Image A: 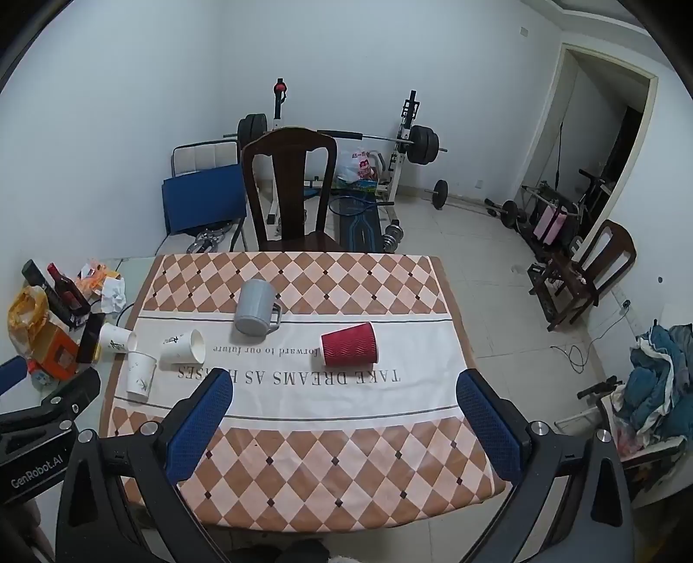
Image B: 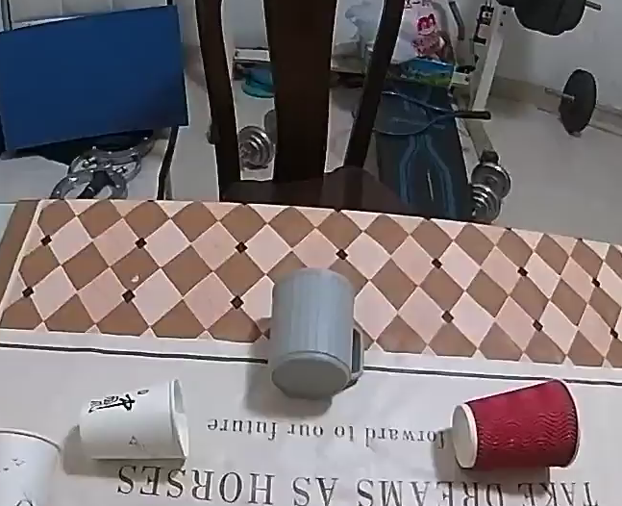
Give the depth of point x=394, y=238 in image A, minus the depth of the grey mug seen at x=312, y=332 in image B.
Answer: 135.9 cm
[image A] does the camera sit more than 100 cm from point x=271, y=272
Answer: no
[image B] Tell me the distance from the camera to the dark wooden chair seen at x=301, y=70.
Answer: approx. 118.2 cm
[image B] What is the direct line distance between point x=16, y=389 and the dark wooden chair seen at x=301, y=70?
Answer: approx. 87.1 cm
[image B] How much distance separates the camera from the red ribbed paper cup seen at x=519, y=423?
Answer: approx. 50.9 cm
